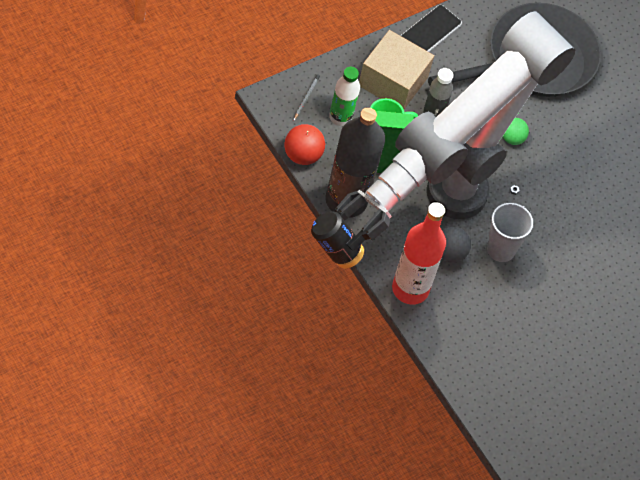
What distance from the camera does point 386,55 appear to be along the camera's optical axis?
4.436 meters

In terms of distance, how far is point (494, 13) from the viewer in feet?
15.198

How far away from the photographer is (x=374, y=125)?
4097 millimetres

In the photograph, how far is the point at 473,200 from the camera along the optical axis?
170.72 inches

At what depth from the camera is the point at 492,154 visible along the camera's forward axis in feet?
13.723

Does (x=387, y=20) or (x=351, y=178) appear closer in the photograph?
(x=351, y=178)

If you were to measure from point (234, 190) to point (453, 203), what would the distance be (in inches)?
41.15

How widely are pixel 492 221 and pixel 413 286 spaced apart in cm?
20.9

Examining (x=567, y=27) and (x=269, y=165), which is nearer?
(x=567, y=27)

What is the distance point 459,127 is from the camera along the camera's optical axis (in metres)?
4.071

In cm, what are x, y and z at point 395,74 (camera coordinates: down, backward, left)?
(-34.3, -441.4, -15.7)

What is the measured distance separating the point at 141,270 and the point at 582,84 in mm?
1218

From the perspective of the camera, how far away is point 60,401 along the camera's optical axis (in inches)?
193.01

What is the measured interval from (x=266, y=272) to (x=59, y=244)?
0.502m

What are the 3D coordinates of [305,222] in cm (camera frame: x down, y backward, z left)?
(-4.3, -523.1, 3.6)

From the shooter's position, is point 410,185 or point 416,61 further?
point 416,61

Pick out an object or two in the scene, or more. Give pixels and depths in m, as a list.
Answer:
- jar (336,239): 4.045 m

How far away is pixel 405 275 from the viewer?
4156 mm
